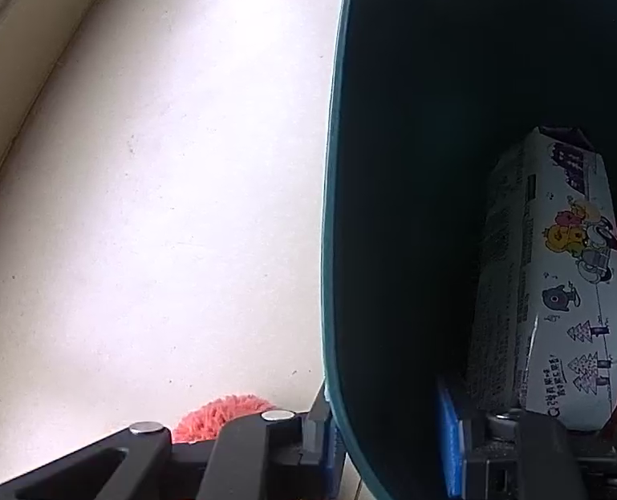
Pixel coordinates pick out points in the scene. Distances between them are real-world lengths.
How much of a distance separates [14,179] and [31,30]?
0.160 meters

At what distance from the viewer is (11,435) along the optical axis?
43.4 cm

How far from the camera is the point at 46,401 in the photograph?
43.5 centimetres

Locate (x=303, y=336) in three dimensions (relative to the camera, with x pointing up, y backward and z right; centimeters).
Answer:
(-5.8, -39.9, -0.4)

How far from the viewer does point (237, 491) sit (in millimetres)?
77

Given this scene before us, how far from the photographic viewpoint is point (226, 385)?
400 millimetres

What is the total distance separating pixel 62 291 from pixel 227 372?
0.172m

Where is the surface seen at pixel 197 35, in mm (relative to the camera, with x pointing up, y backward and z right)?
(202, -536, -110)

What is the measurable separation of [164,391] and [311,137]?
220 millimetres

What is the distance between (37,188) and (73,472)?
501 millimetres

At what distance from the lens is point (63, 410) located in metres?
0.428

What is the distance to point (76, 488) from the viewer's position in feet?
0.260

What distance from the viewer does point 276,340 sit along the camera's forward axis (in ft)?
1.321

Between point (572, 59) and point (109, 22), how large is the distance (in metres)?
0.513

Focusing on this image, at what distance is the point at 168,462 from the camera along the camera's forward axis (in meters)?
0.090

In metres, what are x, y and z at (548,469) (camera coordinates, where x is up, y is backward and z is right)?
(-0.033, -0.078, 0.034)

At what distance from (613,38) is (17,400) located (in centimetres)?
48.6

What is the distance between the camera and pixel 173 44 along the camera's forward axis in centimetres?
54.0
